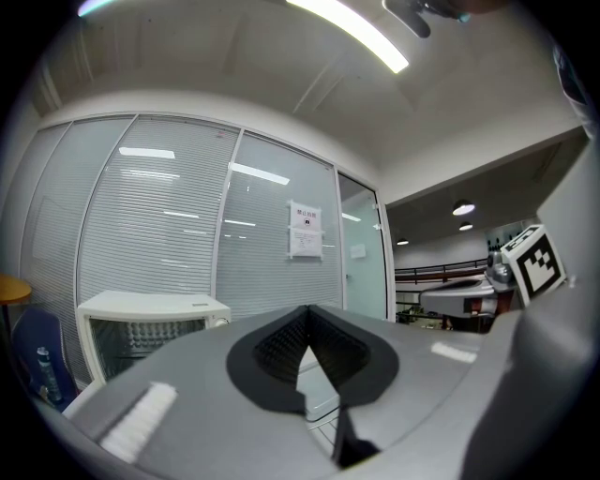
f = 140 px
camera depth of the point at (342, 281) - 1.3 m.
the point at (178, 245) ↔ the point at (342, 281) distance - 1.3 m.
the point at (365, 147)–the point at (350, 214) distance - 1.6 m.
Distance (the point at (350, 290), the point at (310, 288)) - 0.7 m.
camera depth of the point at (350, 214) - 1.7 m.
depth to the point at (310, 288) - 1.1 m.
